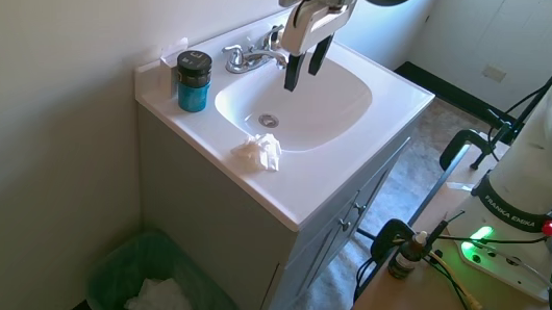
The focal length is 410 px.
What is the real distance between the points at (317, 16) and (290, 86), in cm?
15.3
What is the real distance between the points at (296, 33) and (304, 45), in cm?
3.2
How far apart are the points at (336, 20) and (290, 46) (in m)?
0.13
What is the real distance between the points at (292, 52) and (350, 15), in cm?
18.9
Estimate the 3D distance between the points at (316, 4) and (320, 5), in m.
0.007
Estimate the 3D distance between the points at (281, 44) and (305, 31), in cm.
4.5
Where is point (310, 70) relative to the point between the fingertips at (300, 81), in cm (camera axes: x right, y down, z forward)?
2.4, -2.5, 2.2
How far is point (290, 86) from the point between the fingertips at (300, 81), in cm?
5.0
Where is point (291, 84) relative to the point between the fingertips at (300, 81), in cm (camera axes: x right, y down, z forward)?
-2.4, 1.1, -4.6
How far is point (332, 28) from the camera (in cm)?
72.4
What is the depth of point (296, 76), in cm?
72.2
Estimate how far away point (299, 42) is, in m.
0.64
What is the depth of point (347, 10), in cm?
74.0
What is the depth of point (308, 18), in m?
0.62
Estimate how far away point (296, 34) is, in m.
0.63
